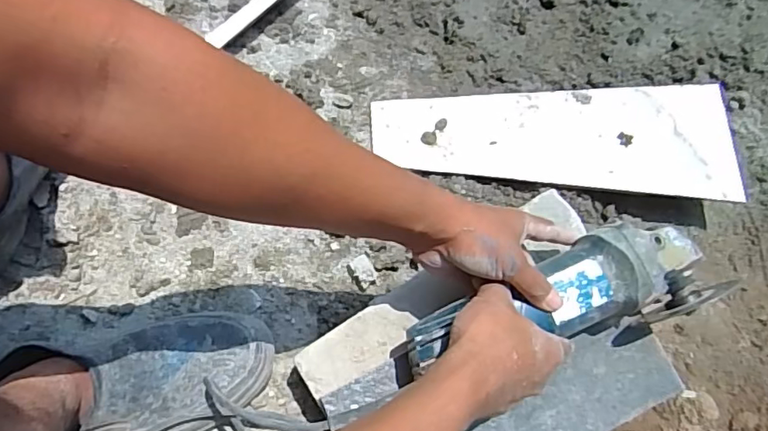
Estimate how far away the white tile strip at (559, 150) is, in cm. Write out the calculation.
Edge pixels: (371, 143), (733, 143)
True span ≈ 40.3 cm
Span in the image = 733 - 371 = 362 px
Focal length ≈ 540 px
Depth = focal length * true span / span in the image = 540 * 40.3 / 362 = 60.1 cm
